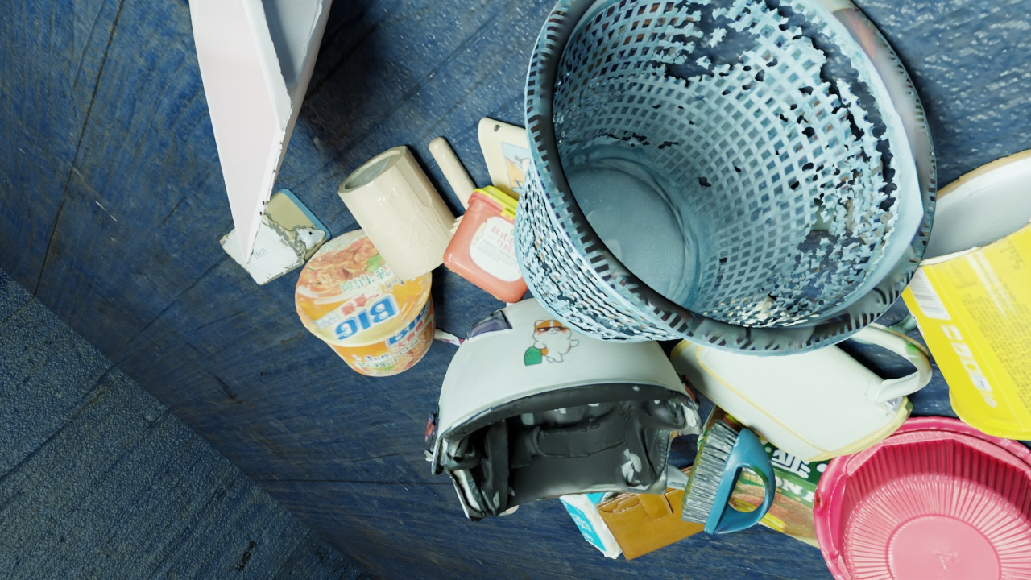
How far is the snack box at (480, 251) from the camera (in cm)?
65.5
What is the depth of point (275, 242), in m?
0.925
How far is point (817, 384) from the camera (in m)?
0.551
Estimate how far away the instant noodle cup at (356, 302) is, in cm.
84.2
